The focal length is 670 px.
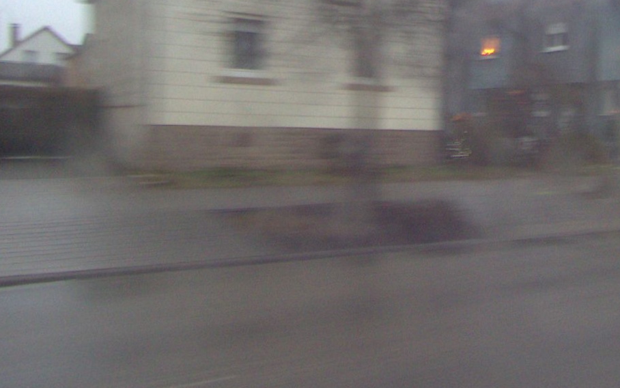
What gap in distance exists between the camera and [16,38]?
5165 centimetres

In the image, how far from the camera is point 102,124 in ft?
62.8

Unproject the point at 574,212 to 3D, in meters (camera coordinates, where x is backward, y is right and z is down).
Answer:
(-10.65, 4.33, 0.32)

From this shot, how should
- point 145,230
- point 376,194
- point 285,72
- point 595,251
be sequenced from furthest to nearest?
1. point 285,72
2. point 376,194
3. point 145,230
4. point 595,251

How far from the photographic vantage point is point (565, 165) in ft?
60.3

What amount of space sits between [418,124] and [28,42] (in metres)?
42.5

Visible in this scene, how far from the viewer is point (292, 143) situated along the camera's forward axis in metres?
16.5

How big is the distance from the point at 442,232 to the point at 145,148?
799 cm

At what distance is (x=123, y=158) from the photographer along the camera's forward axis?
16.8 m

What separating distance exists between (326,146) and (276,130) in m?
1.39

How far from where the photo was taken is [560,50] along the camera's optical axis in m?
26.3

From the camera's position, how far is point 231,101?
1570 cm

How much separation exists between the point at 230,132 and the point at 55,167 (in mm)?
3832

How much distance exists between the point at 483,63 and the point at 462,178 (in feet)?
17.9

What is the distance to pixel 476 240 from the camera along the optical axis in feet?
29.4

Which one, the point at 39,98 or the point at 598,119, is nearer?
the point at 39,98

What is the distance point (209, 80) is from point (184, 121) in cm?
106

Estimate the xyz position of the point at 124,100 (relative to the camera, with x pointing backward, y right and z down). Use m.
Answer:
(-16.64, -4.38, -2.18)

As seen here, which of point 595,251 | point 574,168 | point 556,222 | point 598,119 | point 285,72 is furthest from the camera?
point 598,119

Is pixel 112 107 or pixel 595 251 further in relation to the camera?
pixel 112 107

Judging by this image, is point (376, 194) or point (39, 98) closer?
point (376, 194)

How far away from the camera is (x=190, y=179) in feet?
44.2

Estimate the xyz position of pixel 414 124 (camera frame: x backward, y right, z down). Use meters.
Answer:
(-18.02, 2.84, -1.81)
